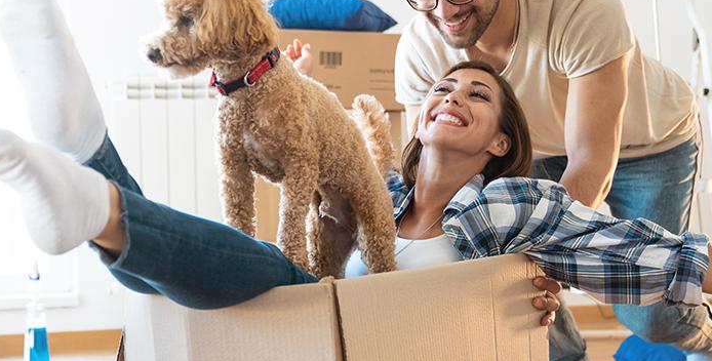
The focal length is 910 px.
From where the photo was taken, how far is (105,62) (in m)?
3.15

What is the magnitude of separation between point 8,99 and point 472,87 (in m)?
2.14

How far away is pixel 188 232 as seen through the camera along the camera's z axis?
1.05m

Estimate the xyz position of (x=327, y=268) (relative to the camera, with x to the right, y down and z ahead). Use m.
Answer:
(-0.05, 0.15, 1.51)

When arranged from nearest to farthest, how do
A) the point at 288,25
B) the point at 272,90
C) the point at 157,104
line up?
1. the point at 272,90
2. the point at 288,25
3. the point at 157,104

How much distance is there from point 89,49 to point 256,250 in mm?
2224

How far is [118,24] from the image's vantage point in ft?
10.3

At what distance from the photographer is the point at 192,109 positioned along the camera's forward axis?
10.4 feet

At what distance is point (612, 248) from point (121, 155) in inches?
82.1

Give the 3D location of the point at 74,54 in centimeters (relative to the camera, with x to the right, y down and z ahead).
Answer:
(-36, -16, 116)

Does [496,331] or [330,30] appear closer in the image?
[496,331]

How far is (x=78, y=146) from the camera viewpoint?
1.12 meters

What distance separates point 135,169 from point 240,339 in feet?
6.99

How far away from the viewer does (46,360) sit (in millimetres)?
2675

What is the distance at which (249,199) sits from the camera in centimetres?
136

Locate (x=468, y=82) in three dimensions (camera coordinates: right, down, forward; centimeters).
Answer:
(21, -18, 169)

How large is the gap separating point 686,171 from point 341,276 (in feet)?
3.45

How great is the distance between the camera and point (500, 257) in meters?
1.31

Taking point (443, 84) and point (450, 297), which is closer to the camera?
point (450, 297)

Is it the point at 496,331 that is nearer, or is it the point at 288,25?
the point at 496,331

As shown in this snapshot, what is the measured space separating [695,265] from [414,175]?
629 mm

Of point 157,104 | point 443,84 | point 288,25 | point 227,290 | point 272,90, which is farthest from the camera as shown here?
point 157,104

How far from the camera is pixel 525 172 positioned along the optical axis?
1708 millimetres
